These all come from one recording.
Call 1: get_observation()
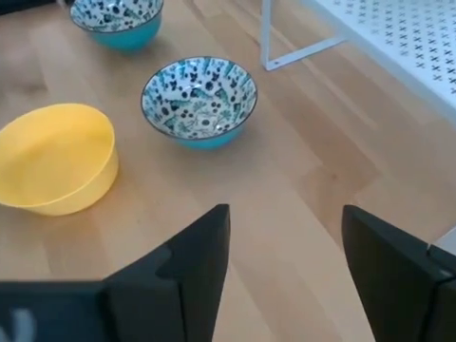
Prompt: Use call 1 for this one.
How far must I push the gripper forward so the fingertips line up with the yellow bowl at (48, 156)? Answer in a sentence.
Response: Moving straight along its axis, the tool tip reaches the level of the yellow bowl at (48, 156) after 23.5 centimeters.

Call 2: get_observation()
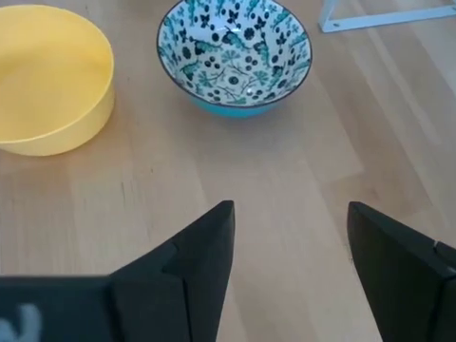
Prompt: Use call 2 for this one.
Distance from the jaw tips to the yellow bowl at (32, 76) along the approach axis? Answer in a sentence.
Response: Ignoring sideways offset, the yellow bowl at (32, 76) is ahead of the fingertips along the gripper's axis by 18.5 centimeters.

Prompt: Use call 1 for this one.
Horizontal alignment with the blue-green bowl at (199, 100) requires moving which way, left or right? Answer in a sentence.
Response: For alignment with the blue-green bowl at (199, 100), the direction of travel is left.

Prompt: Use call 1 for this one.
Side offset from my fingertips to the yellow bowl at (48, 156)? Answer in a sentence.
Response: Taken left-right from the claw, the yellow bowl at (48, 156) is located 25.0 centimeters to the left.

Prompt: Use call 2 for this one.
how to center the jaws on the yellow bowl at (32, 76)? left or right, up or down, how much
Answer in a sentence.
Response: To aim the arm at the yellow bowl at (32, 76), jog it 21.1 centimeters to the left and 4.0 centimeters up.

